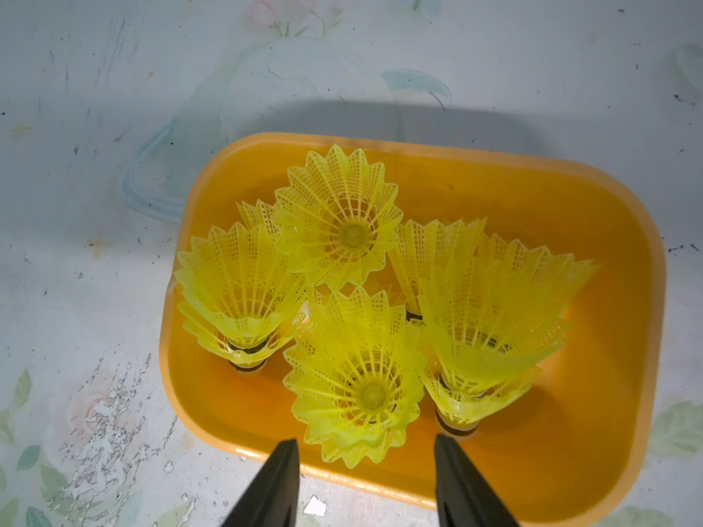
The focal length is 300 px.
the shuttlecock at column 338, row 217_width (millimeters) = 65
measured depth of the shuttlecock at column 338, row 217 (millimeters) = 167
